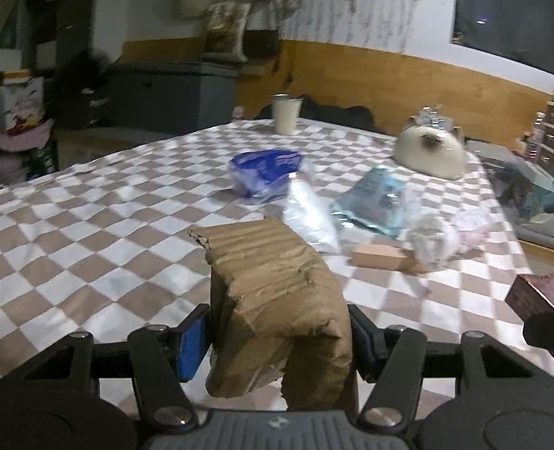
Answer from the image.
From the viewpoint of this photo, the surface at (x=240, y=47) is 1.71 meters away.
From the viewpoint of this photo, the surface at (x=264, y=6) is 1.66 meters away.
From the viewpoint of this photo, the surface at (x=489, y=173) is 1.22 meters away.
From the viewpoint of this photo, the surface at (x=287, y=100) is 0.88 meters away.
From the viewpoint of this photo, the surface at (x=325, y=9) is 1.56 meters away.
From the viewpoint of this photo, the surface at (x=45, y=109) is 1.86 meters away.
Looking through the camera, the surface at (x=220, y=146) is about 0.76 meters away.
